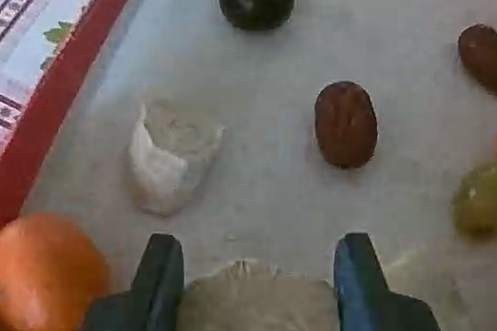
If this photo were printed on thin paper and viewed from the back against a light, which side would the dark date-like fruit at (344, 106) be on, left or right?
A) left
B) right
A
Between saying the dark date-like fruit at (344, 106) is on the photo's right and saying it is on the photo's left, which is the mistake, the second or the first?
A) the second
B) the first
A
